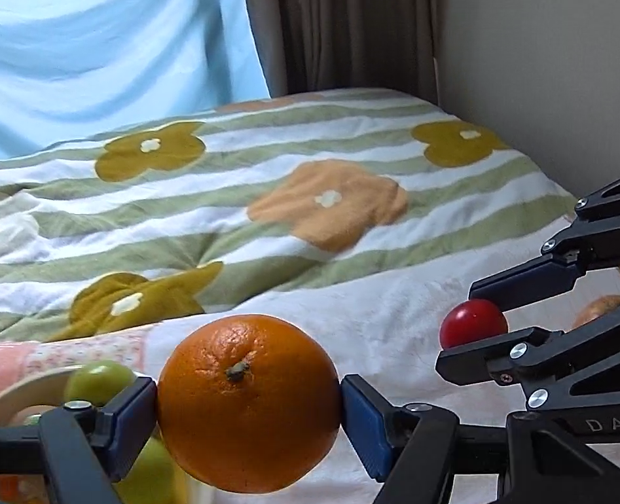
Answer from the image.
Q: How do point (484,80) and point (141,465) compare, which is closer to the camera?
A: Point (141,465).
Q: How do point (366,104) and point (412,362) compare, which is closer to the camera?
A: Point (412,362).
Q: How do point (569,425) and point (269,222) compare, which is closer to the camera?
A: Point (569,425).
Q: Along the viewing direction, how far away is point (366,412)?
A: 11.6 cm.
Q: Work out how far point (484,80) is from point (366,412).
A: 131.9 cm.
